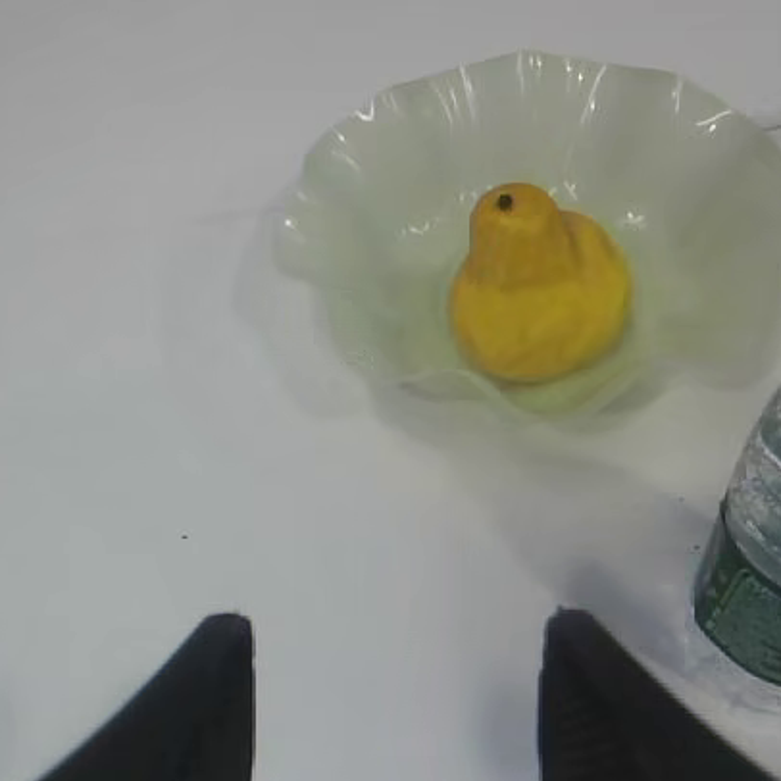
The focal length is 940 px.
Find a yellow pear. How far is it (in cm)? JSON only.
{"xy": [539, 287], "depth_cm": 36.4}
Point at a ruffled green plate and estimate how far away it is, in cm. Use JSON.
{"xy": [337, 176], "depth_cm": 43.5}
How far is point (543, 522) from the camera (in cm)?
37.0
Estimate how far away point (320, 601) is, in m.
0.357
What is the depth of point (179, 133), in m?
0.538
